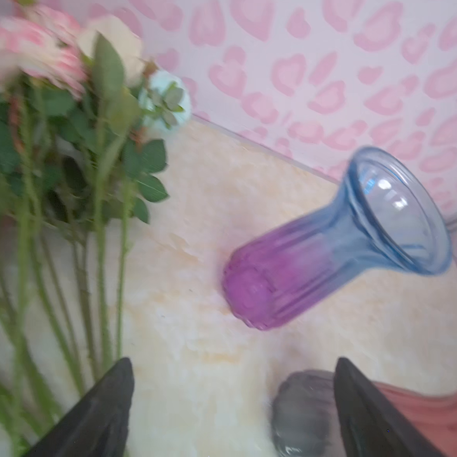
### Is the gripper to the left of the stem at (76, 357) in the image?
no

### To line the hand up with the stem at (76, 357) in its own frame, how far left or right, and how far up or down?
14.3 cm to the left, 12.2 cm down

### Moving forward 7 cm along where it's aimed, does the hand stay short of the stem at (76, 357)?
yes

